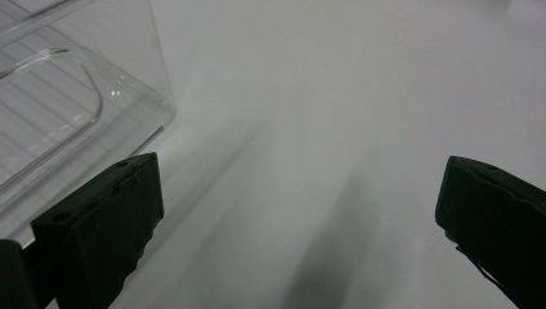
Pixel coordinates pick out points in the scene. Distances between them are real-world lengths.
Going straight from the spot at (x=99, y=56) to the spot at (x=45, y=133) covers 0.06 metres.
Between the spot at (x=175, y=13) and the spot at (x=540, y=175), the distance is 0.25 metres.
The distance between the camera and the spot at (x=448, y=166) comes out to 0.08 metres.
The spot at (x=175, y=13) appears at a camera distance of 0.19 metres.
